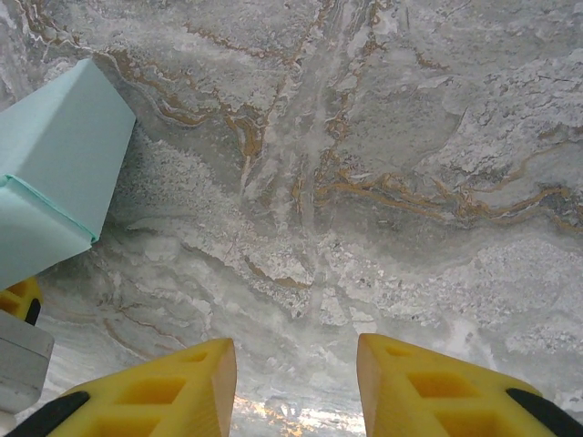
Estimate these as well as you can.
Q: distance the marbled desk at x=383, y=137 and point x=299, y=318
[metres] Number only.
A: 0.105
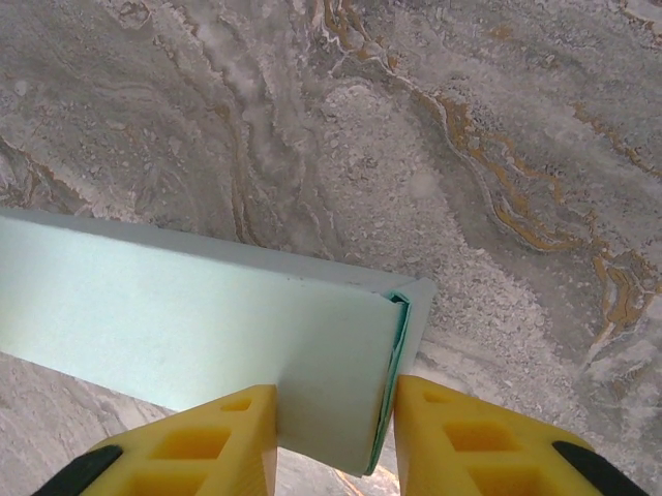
Q: distance the box at x=186, y=320 and point x=476, y=74
[metres] Number only.
A: 0.160
